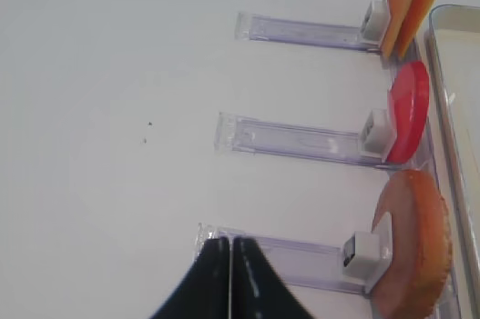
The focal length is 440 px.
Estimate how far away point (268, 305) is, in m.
0.082
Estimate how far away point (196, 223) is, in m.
0.326
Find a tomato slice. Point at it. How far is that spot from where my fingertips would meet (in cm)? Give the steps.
Where the fingertips would meet: pixel (231, 254), depth ≈ 12.1 cm
Tomato slice: pixel (410, 91), depth ≈ 32.1 cm
Ahead = object depth - fingertip depth = 32.1 - 12.1 = 20.0 cm
Right of the fingertips ≈ 13.0 cm
Down from the fingertips ≈ -7.2 cm
Straight-line distance = sqrt(ahead^2 + right^2 + down^2) = sqrt(20.0^2 + 13.0^2 + (-7.2)^2) = 24.9 cm
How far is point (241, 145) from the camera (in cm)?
36.8
